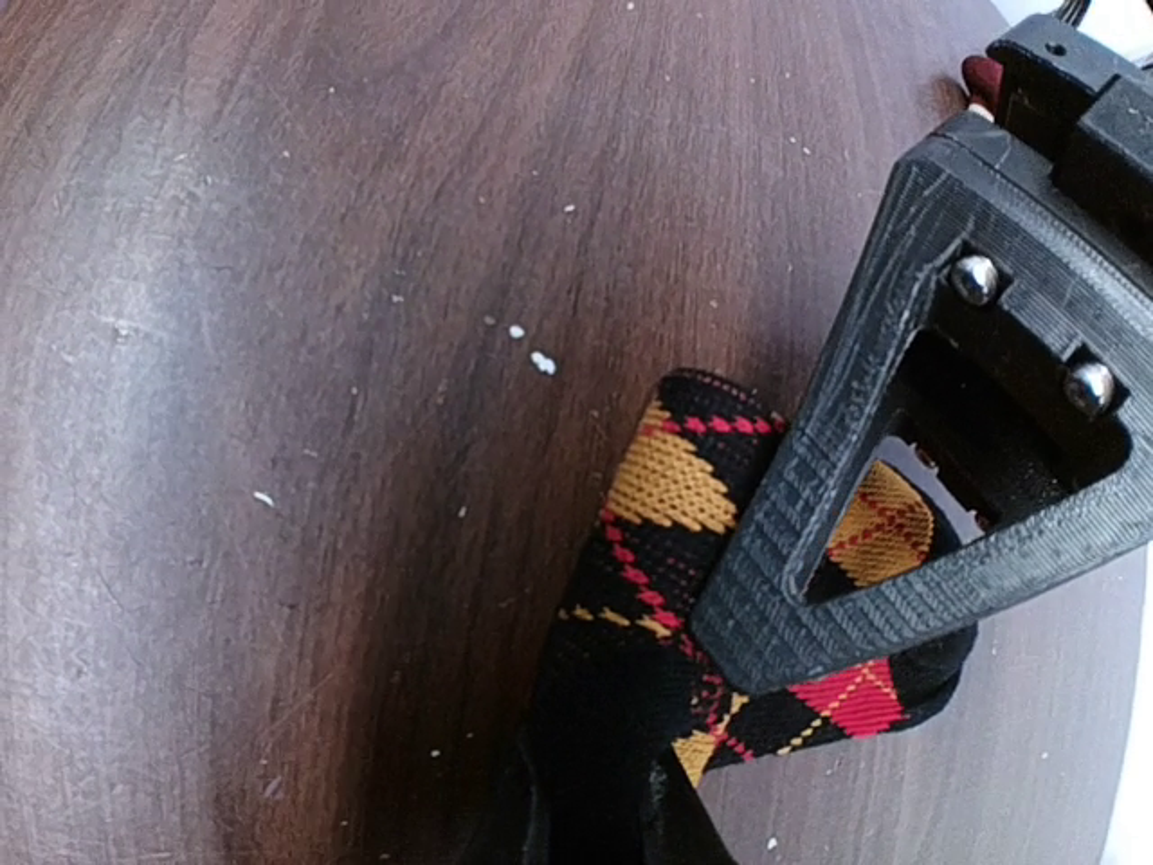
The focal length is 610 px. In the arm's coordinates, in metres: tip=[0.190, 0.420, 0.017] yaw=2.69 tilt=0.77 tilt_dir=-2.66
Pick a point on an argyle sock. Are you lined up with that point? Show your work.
Argyle sock: pixel (631, 689)
Where the gripper would land if lowered vertically: (595, 755)
Gap right in the image ≈ -0.003 m
Gap up in the image ≈ 0.015 m
Image right, in the arm's axes = (cos(yaw), sin(yaw)) = (cos(2.69), sin(2.69)) = (-0.900, 0.436)
Image up, in the arm's axes = (-sin(yaw), cos(yaw)) = (-0.436, -0.900)
Move = gap right × image right + gap up × image up = -0.003 × (-0.900, 0.436) + 0.015 × (-0.436, -0.900) = (-0.004, -0.015) m
Target = tip + move = (0.190, 0.420) + (-0.004, -0.015) = (0.186, 0.405) m
Distance to move = √((-0.004)² + (-0.015)²) = 0.016 m
Lined up (within 0.02 m)? 0.016 < 0.02, so yes
